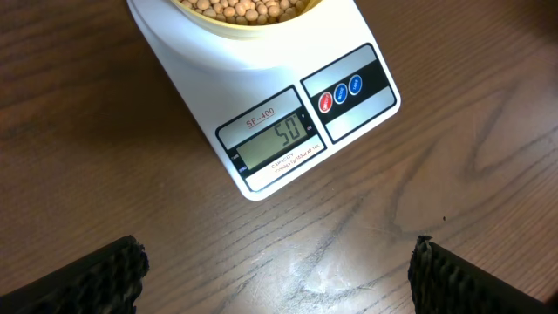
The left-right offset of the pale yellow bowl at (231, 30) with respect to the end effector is one inch left.
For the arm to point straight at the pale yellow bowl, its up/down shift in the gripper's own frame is three inches up.
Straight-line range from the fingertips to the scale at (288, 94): five inches.
